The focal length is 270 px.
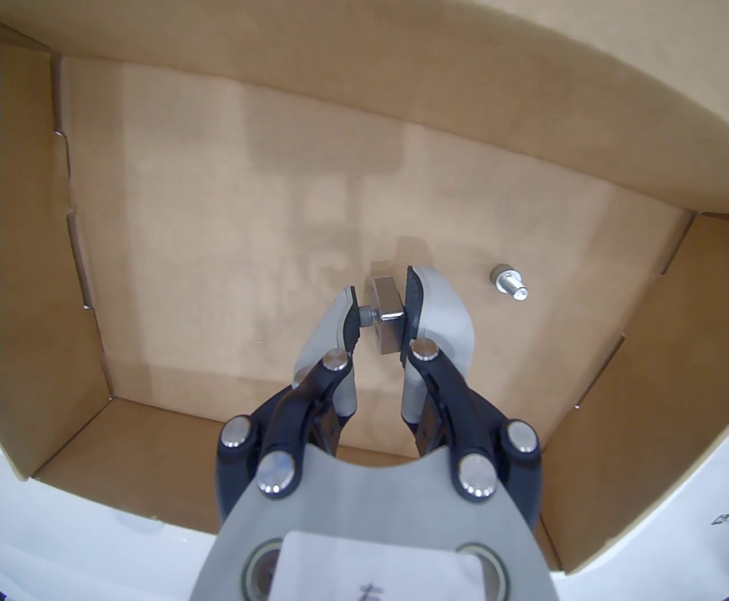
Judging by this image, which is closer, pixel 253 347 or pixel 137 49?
pixel 137 49

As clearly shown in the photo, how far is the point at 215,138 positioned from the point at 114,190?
5.8 cm

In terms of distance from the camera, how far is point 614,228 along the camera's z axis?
12.8cm

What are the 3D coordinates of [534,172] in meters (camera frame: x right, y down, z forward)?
(0.071, -0.051, 0.119)

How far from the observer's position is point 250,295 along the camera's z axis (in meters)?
0.14

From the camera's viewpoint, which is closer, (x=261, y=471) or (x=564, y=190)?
(x=261, y=471)

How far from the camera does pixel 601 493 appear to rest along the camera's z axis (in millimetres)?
137

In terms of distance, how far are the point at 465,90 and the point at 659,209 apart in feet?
0.40

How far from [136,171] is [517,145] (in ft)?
0.55

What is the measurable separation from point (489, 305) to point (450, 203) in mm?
58

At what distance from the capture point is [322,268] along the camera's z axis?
136 mm

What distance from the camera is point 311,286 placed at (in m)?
0.14

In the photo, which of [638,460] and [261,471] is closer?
[261,471]

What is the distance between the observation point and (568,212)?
125 millimetres

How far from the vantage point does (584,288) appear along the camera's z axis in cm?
14.0

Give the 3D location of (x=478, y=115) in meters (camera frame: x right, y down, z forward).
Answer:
(0.036, -0.059, 0.093)

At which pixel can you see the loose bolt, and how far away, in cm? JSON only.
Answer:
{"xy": [508, 282], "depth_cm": 12.8}

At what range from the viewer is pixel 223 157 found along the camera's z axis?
11.5 centimetres
